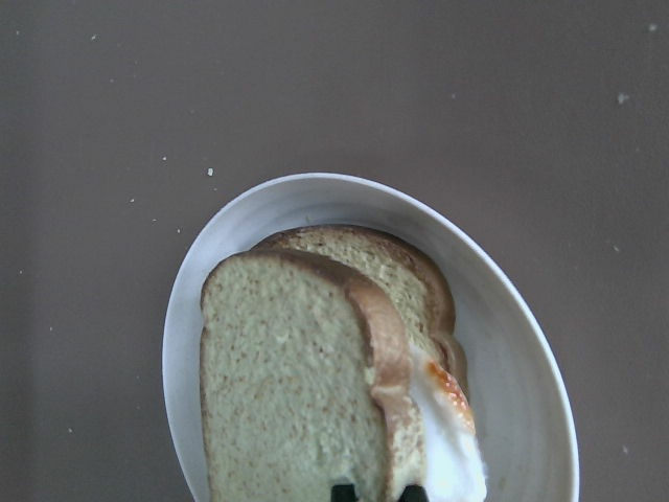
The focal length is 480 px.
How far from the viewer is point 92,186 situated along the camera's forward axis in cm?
34.0

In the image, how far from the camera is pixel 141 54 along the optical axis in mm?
298

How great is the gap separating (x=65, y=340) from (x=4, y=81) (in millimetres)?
227

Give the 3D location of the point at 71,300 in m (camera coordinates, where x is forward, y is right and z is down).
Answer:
(0.370, -0.202, 0.039)

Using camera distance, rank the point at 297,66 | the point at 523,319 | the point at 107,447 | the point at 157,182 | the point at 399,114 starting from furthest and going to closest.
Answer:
1. the point at 107,447
2. the point at 157,182
3. the point at 297,66
4. the point at 399,114
5. the point at 523,319

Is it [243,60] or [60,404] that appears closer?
[243,60]

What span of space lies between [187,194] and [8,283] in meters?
0.26

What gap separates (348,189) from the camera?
19.2cm

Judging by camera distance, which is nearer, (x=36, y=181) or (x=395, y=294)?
(x=395, y=294)

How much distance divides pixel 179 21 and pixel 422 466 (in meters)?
0.26

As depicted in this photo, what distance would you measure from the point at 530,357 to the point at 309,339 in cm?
7.6

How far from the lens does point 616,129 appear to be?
6.24 inches

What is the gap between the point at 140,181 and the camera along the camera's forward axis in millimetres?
308

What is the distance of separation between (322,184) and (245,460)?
116 millimetres

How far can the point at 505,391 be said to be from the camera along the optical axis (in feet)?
0.58

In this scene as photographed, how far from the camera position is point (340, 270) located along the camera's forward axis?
0.531ft

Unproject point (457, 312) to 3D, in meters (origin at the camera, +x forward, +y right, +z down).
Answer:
(0.186, 0.047, 0.024)

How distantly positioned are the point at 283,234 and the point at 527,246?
0.333 ft

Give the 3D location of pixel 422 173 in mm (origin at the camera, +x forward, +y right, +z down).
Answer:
(198, 36, -31)

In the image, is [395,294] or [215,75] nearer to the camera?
[395,294]

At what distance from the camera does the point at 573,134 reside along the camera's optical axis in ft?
0.54

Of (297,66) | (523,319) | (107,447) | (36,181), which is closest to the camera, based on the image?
(523,319)

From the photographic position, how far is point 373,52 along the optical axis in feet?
0.68
